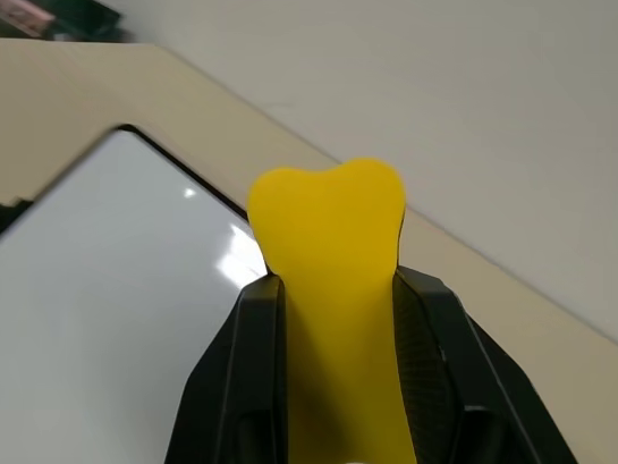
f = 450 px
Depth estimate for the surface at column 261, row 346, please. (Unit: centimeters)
6.7
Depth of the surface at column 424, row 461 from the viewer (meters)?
0.077
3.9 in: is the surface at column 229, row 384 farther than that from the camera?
no
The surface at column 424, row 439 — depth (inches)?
3.0
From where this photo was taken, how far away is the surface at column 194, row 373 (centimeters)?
6.6
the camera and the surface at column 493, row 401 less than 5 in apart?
yes
